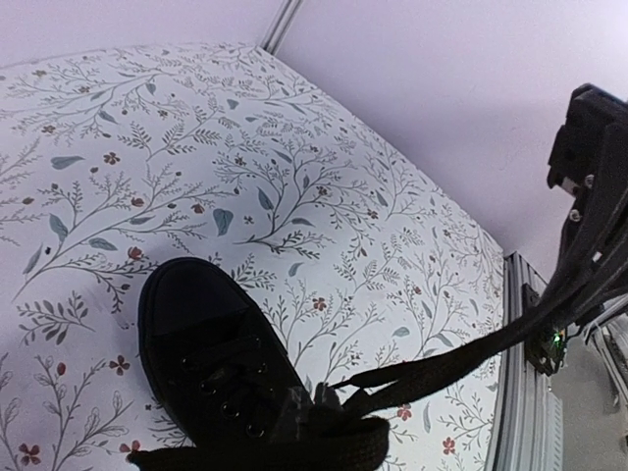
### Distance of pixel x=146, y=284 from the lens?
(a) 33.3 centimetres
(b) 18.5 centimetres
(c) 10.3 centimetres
(b) 18.5 centimetres

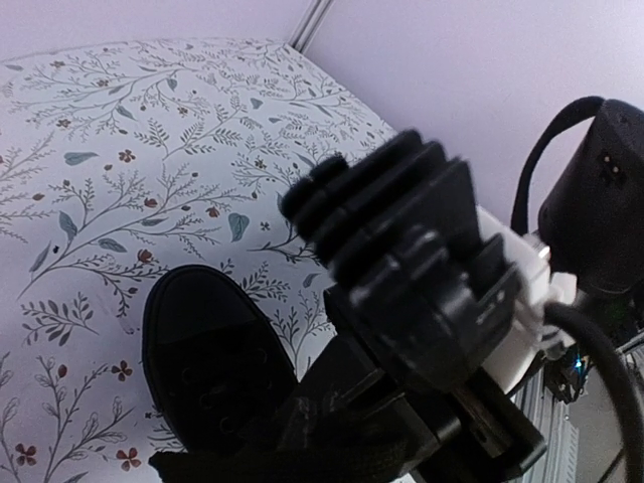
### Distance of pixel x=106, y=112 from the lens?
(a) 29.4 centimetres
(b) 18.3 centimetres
(a) 29.4 centimetres

